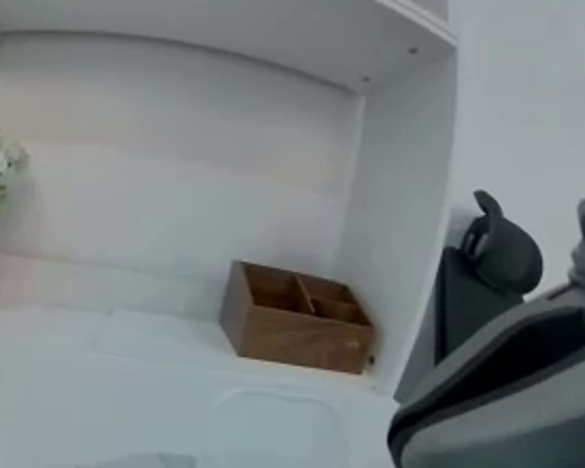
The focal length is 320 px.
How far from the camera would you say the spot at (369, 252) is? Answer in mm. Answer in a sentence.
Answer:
The range from the camera to the spot at (369, 252) is 579 mm.
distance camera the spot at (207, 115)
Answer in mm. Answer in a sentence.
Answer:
In camera coordinates, the spot at (207, 115) has a depth of 578 mm.
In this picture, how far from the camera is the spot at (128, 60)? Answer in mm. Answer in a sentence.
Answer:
The camera is separated from the spot at (128, 60) by 526 mm.
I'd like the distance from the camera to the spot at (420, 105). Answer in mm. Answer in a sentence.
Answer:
The spot at (420, 105) appears at a camera distance of 541 mm.
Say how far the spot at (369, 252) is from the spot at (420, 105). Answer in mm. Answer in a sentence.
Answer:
distance from the spot at (369, 252) to the spot at (420, 105) is roughly 246 mm
